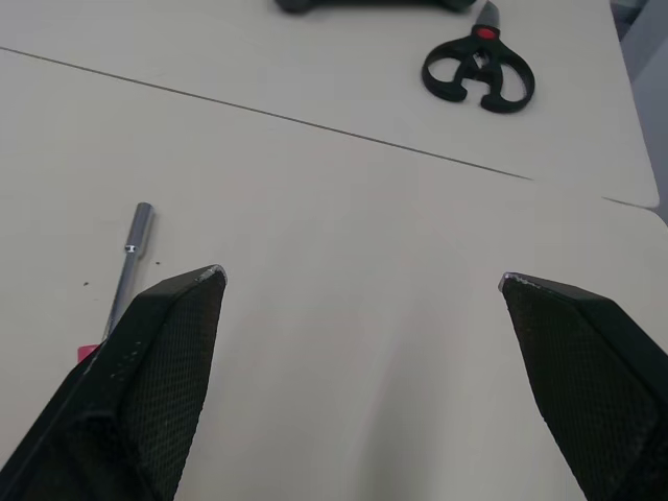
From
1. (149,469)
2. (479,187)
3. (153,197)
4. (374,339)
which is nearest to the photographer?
(149,469)

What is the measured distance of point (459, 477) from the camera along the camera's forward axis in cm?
16.7

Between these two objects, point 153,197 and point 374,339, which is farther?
point 153,197

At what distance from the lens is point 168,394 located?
0.217 feet

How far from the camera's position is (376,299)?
0.701ft

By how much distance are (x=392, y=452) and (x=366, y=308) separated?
0.224 feet

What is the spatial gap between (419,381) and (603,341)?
133 mm

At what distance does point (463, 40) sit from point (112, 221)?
330mm

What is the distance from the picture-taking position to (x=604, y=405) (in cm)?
6.5

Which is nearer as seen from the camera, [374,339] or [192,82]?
[374,339]

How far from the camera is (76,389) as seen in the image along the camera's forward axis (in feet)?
0.181

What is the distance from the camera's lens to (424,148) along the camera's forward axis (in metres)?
0.291

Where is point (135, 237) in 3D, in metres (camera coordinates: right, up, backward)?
(-0.108, 0.009, -0.222)

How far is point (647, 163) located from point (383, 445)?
0.296m

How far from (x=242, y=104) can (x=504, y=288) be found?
0.842 feet

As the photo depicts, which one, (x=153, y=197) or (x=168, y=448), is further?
(x=153, y=197)

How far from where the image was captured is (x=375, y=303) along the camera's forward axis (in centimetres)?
21.2

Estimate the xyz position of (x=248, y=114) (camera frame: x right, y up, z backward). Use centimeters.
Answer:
(-6.2, 10.1, -29.5)

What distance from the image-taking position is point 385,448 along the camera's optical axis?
17.4 cm

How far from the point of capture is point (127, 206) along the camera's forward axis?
0.774 feet

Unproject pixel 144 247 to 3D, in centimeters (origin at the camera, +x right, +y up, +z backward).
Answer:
(-10.3, 0.3, -22.1)

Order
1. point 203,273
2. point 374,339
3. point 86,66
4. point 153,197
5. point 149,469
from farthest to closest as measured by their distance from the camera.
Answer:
point 86,66 > point 153,197 > point 374,339 > point 203,273 > point 149,469

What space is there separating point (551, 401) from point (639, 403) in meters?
0.022
